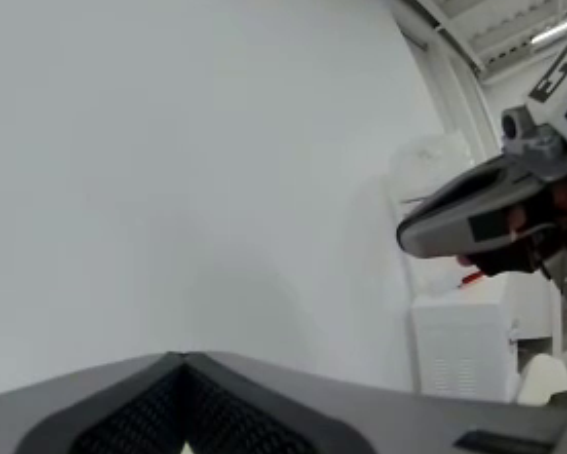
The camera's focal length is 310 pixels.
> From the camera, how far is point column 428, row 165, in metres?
0.944 m.
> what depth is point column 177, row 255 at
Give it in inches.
19.6 in.
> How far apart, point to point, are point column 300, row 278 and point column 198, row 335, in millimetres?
281 mm.
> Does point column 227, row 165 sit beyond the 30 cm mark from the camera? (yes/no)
Yes.
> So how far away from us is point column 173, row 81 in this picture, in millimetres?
551 mm.
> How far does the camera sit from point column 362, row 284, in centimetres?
89.2 cm.
